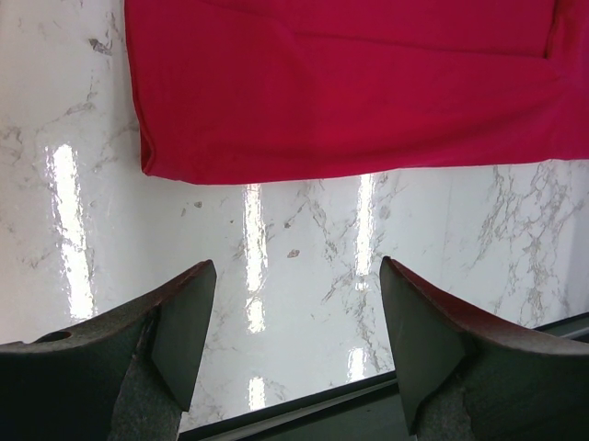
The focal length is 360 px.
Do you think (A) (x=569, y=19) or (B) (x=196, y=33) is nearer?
(B) (x=196, y=33)

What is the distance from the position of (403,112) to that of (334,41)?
84mm

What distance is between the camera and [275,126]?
0.261m

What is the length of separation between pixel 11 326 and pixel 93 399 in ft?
0.709

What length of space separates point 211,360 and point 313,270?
109 millimetres

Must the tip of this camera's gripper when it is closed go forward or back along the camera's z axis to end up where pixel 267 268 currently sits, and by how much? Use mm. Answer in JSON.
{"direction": "forward", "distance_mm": 138}

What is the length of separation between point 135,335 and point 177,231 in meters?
0.182

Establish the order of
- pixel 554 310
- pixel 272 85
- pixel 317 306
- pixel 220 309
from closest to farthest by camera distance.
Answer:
pixel 272 85 < pixel 220 309 < pixel 317 306 < pixel 554 310

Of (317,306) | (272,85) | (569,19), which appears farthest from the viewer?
(569,19)

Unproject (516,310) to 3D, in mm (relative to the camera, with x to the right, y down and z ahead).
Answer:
(270, 111, 444)

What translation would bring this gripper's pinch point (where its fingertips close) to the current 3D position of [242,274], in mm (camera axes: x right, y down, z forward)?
(-42, 22, 130)

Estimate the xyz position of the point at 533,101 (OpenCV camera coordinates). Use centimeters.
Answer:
(24.1, -12.5, 36.7)

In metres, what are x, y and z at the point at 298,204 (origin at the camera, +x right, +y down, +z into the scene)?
(-0.001, -0.014, 0.287)

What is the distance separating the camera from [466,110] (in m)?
0.331

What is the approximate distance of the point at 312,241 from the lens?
299 mm

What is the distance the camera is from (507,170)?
1.257 ft

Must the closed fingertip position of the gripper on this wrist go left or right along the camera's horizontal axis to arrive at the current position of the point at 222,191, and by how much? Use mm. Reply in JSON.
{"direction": "left", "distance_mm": 54}

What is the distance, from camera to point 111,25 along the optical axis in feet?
0.694

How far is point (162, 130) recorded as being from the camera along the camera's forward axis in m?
0.224

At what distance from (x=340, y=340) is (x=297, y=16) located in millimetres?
271

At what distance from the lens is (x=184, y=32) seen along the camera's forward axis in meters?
0.222

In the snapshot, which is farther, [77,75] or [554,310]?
[554,310]

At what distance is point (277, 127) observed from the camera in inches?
10.32

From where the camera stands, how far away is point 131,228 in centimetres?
23.9

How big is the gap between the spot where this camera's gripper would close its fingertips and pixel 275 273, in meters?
0.145

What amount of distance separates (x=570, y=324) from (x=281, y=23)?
0.546 metres
